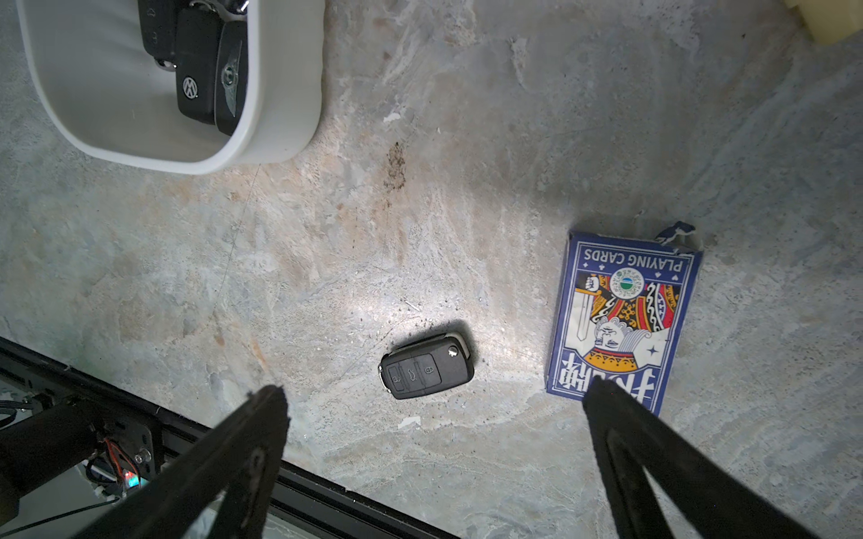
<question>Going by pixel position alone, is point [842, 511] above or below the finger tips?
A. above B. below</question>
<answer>B. below</answer>
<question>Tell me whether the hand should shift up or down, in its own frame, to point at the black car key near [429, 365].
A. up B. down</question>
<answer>B. down</answer>
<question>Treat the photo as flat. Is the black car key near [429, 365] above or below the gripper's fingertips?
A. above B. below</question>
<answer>A. above</answer>
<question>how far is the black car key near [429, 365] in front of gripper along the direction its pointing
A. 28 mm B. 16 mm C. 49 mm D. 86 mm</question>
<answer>D. 86 mm</answer>
